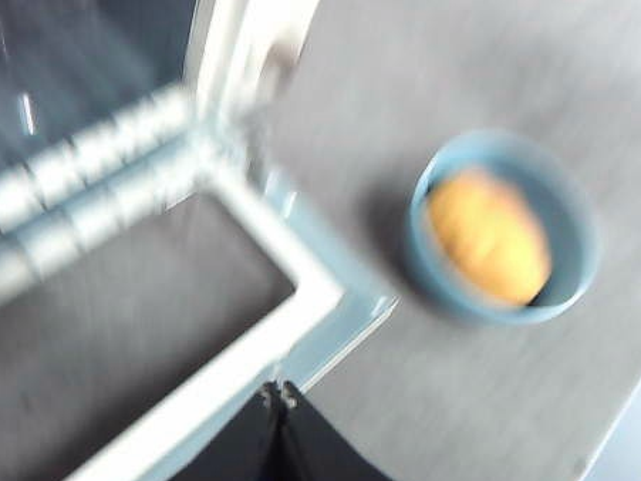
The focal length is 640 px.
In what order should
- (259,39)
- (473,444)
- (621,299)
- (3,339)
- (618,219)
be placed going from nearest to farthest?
(3,339), (259,39), (473,444), (621,299), (618,219)

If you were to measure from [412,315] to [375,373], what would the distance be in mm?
51

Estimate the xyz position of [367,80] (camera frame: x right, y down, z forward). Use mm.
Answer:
(36, -124, 512)

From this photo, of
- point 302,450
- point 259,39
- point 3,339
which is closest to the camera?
point 302,450

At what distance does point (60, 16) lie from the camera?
1.348 feet

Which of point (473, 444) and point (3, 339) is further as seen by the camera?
point (473, 444)

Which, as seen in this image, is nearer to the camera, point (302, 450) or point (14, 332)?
point (302, 450)

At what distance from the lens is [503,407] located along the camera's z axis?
0.42m

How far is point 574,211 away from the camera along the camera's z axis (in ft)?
1.42

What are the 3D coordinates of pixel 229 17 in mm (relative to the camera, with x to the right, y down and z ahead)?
(-46, -113, 332)

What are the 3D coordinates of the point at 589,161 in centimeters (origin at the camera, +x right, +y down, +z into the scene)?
(21.8, -6.4, 54.8)

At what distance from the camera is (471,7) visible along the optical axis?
59.0cm

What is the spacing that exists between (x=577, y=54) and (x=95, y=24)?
0.42m

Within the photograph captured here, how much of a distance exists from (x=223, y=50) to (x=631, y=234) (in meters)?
0.35

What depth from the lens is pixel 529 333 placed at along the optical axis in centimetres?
45.0

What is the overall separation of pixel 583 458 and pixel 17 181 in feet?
1.22

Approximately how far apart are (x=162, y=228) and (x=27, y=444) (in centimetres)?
14.7

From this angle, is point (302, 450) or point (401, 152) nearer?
point (302, 450)

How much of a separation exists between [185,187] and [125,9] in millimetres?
116

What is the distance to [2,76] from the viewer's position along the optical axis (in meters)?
0.38

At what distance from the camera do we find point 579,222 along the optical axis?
1.406ft

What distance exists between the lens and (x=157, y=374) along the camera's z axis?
355 millimetres

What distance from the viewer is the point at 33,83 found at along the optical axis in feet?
1.27
